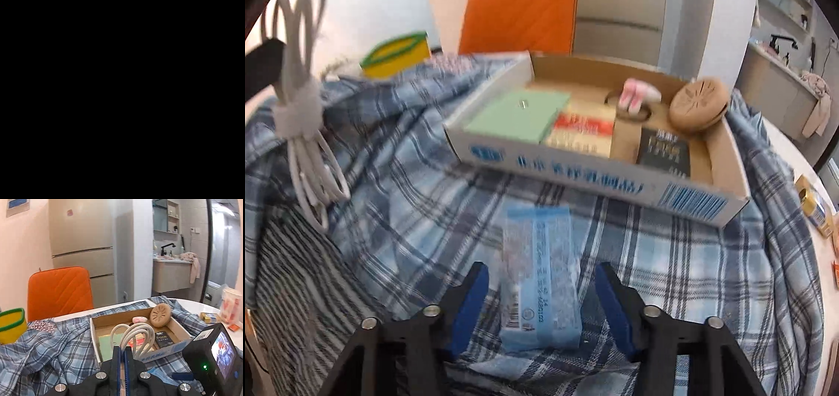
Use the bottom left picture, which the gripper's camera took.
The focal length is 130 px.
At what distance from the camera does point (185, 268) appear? 64.5 in
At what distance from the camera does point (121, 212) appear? 51.7 in
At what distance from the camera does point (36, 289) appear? 21.2 in
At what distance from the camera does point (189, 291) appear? 81.1 in
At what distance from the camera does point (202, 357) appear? 3.9 in
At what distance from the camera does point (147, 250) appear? 52.1 in
